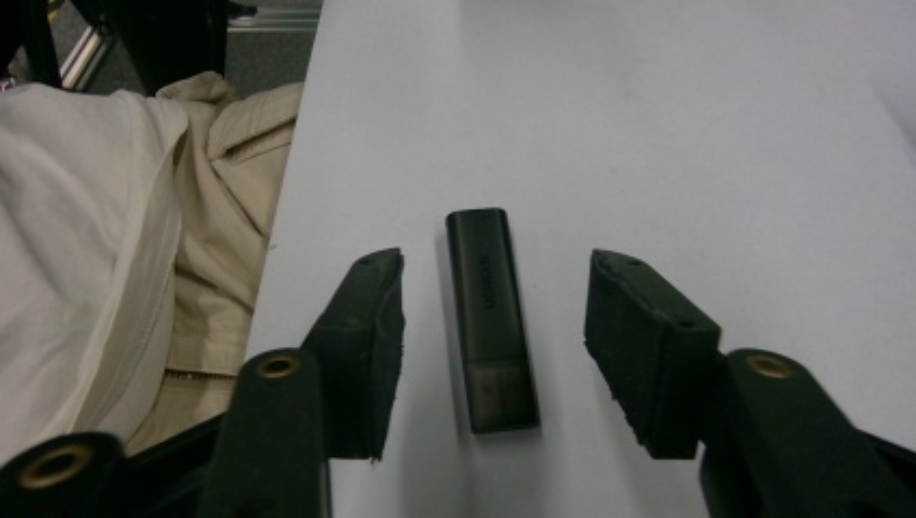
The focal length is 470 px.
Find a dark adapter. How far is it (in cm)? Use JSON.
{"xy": [491, 326], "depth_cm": 12.3}
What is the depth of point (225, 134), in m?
0.257
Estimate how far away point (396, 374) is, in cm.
8.8
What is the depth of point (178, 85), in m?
0.299
